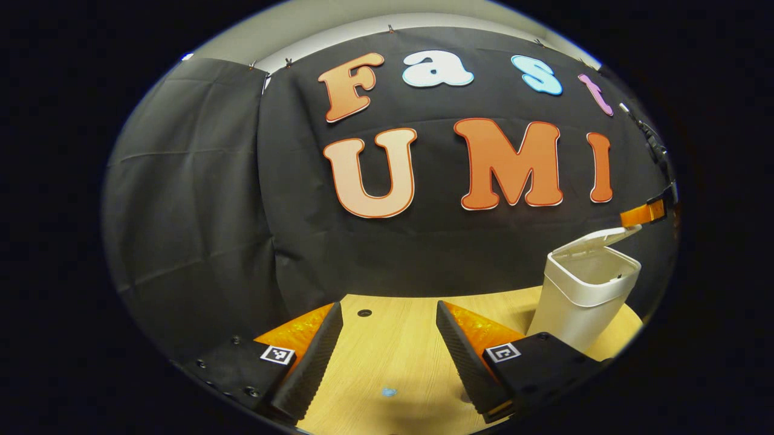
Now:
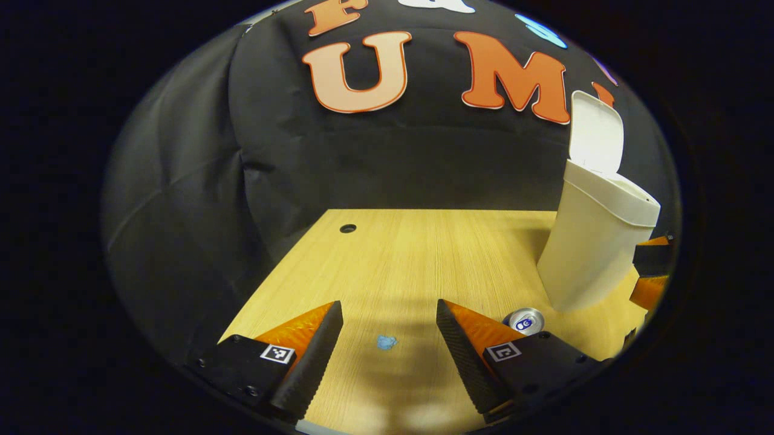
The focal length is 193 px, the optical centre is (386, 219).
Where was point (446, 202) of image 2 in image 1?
[452, 291]
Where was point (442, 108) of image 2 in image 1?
[445, 212]
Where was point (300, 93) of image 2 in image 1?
[323, 187]
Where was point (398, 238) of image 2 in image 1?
[406, 326]
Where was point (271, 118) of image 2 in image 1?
[299, 212]
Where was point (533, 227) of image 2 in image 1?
[530, 305]
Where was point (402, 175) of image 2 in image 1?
[412, 271]
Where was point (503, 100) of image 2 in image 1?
[498, 198]
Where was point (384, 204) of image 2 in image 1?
[397, 294]
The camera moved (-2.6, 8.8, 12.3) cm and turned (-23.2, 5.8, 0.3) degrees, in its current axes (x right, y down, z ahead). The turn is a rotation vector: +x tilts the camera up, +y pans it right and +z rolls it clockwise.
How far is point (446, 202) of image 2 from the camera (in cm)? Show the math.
Same point in image 1: (452, 291)
Lens distortion: too large to triangulate
Depth by eye ~ 64.9 cm
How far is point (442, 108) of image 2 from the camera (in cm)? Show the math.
Same point in image 1: (445, 212)
Lens distortion: too large to triangulate
Depth by eye ~ 45.4 cm
